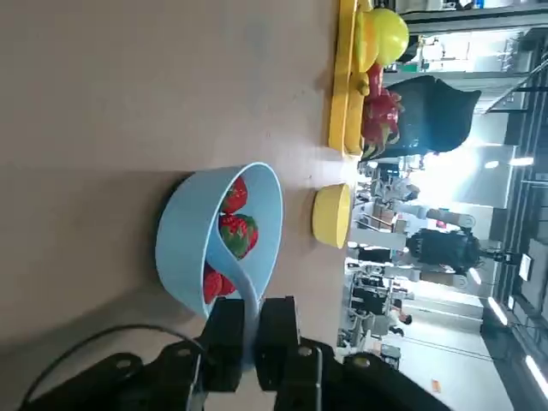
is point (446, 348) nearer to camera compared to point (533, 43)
no
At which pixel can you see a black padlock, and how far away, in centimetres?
I can't see the black padlock here.
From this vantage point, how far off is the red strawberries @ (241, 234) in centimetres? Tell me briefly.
Roughly 24.3 centimetres from the viewpoint.
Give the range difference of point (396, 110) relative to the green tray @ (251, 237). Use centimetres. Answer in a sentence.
I don't see any green tray in this image.
